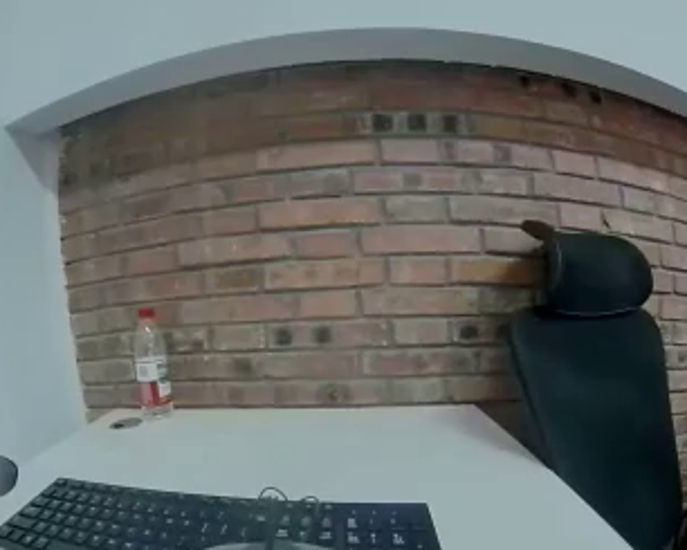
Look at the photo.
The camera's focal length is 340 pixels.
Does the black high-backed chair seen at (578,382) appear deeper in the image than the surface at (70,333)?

No.

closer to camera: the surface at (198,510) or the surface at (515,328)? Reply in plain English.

Going with the surface at (198,510).

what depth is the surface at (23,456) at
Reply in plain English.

The surface at (23,456) sits about 41.8 cm away.

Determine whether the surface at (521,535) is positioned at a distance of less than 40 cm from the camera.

Yes.

